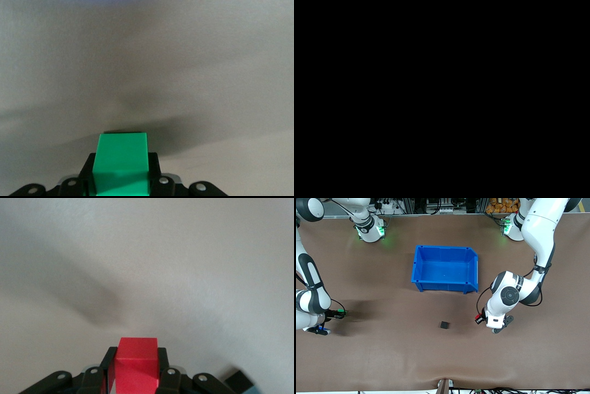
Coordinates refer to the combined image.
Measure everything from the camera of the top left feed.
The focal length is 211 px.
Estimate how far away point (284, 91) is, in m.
0.146
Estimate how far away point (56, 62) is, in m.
0.136
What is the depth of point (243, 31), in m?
0.127
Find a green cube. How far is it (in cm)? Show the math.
Location: (121, 168)
Edge pixels: (92, 170), (148, 168)
Apparent span = √((148 - 92)² + (170 - 168)²) = 56 px
True span ≈ 3.4 cm
Distance = focal length · true span / apparent span = 211 · 3.4 / 56 = 12.8 cm
